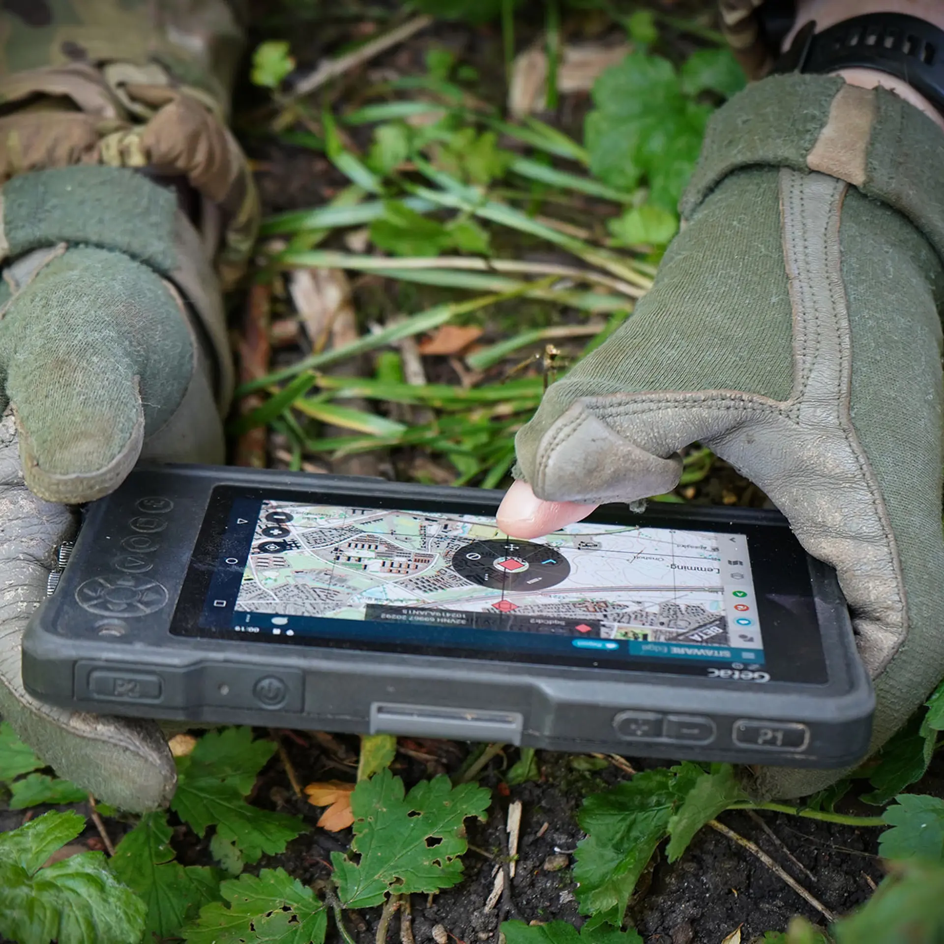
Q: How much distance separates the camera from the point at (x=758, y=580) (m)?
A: Roughly 0.371 metres.
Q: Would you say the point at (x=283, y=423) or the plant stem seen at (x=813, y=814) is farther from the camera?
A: The point at (x=283, y=423).
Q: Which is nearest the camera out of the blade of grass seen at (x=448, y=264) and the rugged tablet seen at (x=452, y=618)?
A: The rugged tablet.
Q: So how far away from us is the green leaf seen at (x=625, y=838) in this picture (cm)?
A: Roughly 38.0 centimetres.
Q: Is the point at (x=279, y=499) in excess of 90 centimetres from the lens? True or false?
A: False.
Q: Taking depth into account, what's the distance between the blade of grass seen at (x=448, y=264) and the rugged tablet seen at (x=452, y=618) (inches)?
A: Roughly 7.7 inches.
